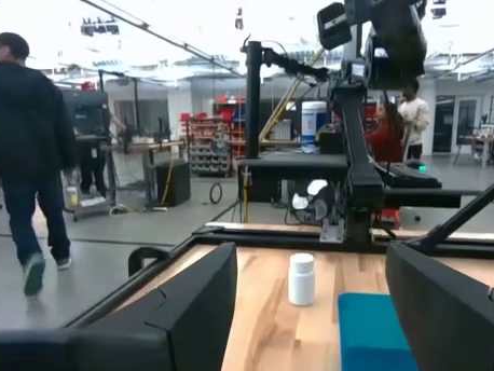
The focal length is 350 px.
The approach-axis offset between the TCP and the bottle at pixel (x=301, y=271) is 342 millimeters.
